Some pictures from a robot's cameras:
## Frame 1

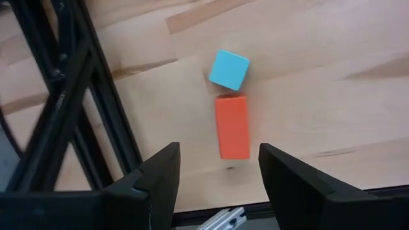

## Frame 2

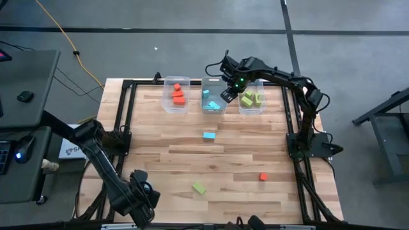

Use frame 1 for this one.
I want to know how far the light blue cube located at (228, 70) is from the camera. 18.4cm.
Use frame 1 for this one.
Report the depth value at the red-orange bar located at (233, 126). 19.8cm.
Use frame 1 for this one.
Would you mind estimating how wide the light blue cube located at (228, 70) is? 3.1cm.
